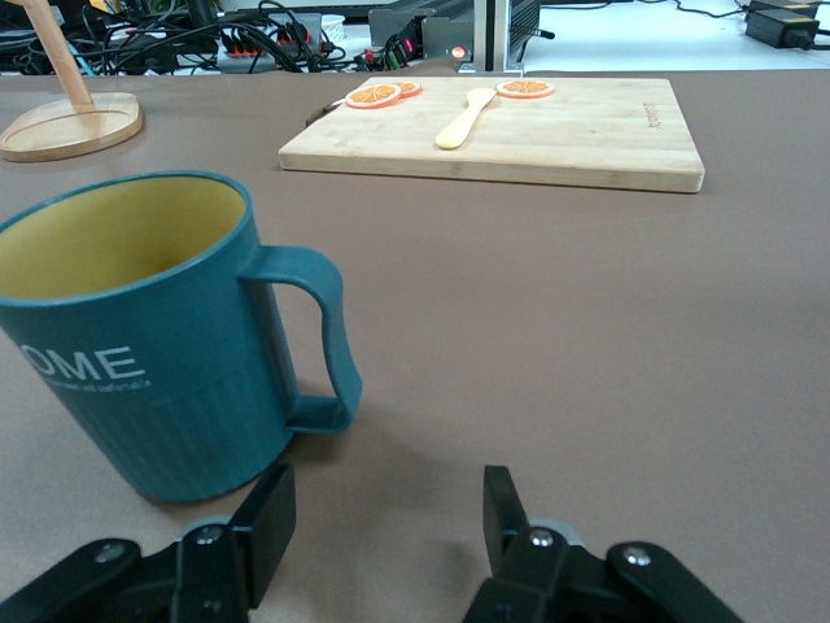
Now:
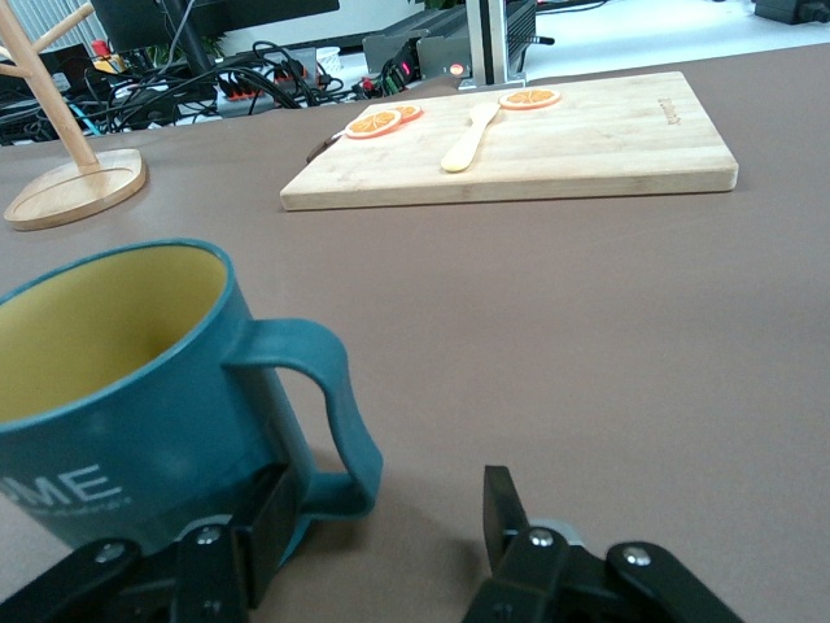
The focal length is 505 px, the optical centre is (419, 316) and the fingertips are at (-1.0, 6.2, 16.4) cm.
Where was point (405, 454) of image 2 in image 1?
[381, 389]
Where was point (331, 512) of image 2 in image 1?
[313, 426]
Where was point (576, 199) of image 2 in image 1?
[557, 186]
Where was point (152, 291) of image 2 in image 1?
[169, 216]
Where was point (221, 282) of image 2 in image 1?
[239, 210]
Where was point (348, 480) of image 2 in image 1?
[330, 402]
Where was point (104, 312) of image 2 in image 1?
[123, 230]
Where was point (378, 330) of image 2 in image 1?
[364, 284]
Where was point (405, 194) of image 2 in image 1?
[398, 164]
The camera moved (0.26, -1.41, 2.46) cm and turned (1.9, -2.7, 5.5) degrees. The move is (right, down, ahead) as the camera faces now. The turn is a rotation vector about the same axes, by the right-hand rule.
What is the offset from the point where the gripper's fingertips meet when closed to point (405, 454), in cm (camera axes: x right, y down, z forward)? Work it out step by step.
In image 1: (381, 389)
Lens distortion: small
With the camera's turn undone = (381, 389) rotated by (-1.9, 2.7, -5.5) degrees = (413, 408)
Shift in y = 408 - 454 = -46 px
Pixels from centre = 408 - 316 = 92 px
Depth = (focal length * move down - pixels from centre * move ahead) / shift = (505 * (-1.41) - 92 * 2.46) / (-46) = (-712.05 - 226.32) / (-46) = -938.37 / (-46) = 20.4 cm
Right of the camera = (x - centre x) * depth / focal length = (405 - 419) * 20.4 / 505 = -0.6 cm
Down from the camera = (y - centre y) * depth / focal length = (454 - 316) * 20.4 / 505 = 5.6 cm
From the fingertips = (right, down, depth) - fingertips = (-0.6, 5.6, 20.4) - (-1.0, 6.2, 16.4) = (0.4, -0.6, 4.0) cm
Would closing now pinch that exact spot? no
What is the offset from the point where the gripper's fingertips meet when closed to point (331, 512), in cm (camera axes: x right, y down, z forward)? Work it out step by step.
In image 1: (313, 426)
Lens distortion: small
With the camera's turn undone = (313, 426) rotated by (-1.9, 2.7, -5.5) degrees = (349, 451)
Shift in y = 451 - 512 = -61 px
Pixels from centre = 451 - 316 = 135 px
Depth = (focal length * move down - pixels from centre * move ahead) / shift = (505 * (-1.41) - 135 * 2.46) / (-61) = (-712.05 - 332.1) / (-61) = -1044.15 / (-61) = 17.1 cm
Right of the camera = (x - centre x) * depth / focal length = (331 - 419) * 17.1 / 505 = -3.0 cm
Down from the camera = (y - centre y) * depth / focal length = (512 - 316) * 17.1 / 505 = 6.6 cm
From the fingertips = (right, down, depth) - fingertips = (-3.0, 6.6, 17.1) - (-1.0, 6.2, 16.4) = (-2.0, 0.4, 0.7) cm
Would closing now pinch that exact spot? maybe
